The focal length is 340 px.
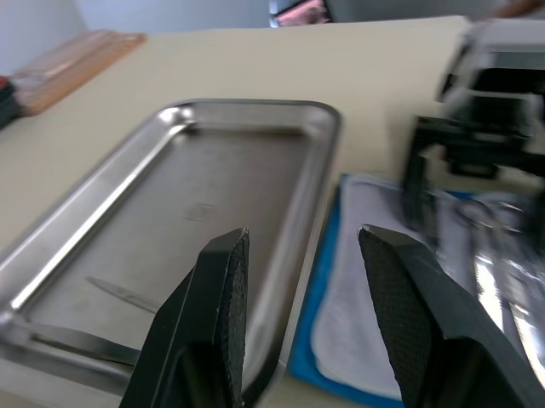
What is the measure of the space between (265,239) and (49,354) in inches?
6.17

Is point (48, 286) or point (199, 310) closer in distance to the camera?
point (199, 310)

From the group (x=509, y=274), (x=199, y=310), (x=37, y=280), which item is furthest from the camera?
(x=37, y=280)

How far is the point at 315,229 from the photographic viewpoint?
9.66 inches

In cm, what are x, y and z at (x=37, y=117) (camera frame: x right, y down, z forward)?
(-37.4, -13.7, 52.4)

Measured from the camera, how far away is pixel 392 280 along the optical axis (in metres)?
0.076

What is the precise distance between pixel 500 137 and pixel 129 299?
28.4 centimetres

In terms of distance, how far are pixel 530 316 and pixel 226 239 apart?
18.6 centimetres

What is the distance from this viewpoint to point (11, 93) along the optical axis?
1.675 feet

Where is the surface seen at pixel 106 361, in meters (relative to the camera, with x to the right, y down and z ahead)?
(-0.100, 0.094, 0.197)

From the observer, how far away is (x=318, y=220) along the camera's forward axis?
251mm

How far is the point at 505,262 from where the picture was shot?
0.680ft

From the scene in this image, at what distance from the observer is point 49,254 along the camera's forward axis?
0.261m

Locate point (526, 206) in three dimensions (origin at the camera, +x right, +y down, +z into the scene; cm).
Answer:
(18.0, 0.2, 23.6)

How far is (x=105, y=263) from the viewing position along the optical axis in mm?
262

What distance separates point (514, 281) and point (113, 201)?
31.5 centimetres

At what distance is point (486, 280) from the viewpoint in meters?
0.200

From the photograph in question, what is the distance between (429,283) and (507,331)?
154 mm

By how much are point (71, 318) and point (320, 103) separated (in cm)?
27.7

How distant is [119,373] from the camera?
18.9 cm

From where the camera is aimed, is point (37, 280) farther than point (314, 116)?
No

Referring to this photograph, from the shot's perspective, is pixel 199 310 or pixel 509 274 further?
pixel 509 274

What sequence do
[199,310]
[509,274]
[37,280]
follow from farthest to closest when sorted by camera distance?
[37,280] → [509,274] → [199,310]
